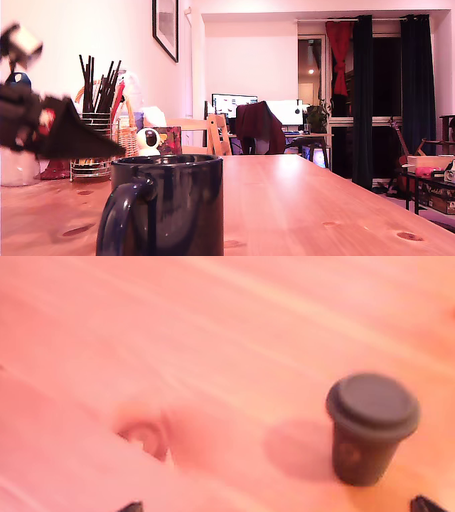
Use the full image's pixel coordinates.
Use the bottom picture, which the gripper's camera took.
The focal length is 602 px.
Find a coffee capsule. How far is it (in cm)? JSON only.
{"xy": [371, 429], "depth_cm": 22.7}
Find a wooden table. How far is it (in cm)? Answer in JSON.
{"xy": [19, 298], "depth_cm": 34.5}
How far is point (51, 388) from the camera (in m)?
0.290
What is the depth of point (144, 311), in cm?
34.2
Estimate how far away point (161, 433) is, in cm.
27.1
